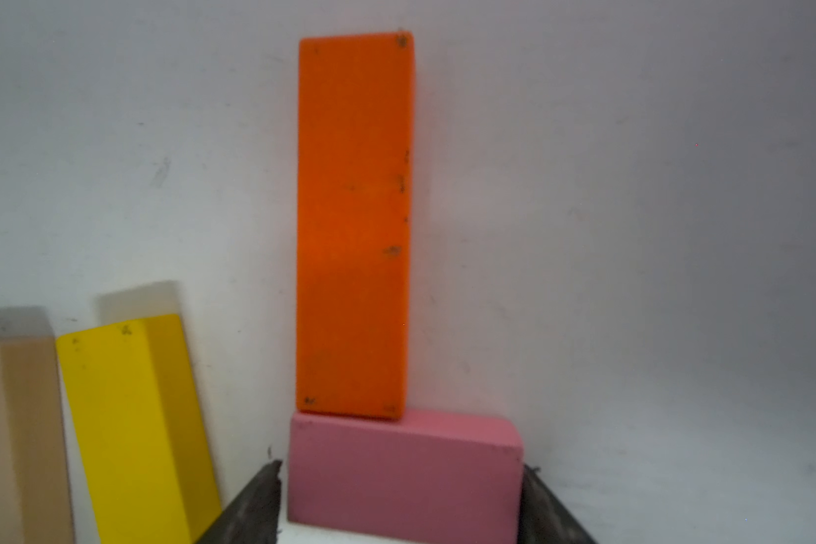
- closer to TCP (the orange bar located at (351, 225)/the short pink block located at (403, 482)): the short pink block
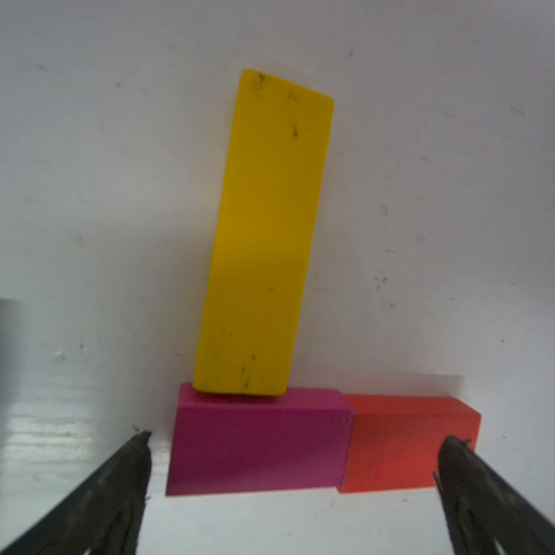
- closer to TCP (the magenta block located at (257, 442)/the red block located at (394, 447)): the magenta block
